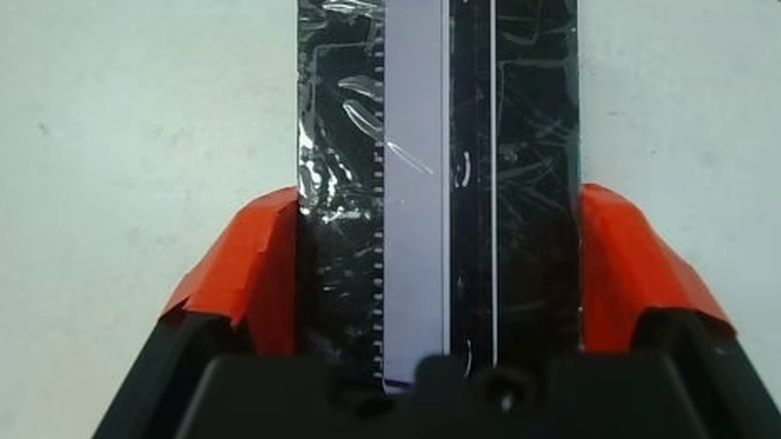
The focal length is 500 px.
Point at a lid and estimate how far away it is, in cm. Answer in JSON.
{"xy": [436, 75], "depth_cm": 11.2}
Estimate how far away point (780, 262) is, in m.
0.153
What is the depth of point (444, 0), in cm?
11.4
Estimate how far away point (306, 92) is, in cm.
11.4
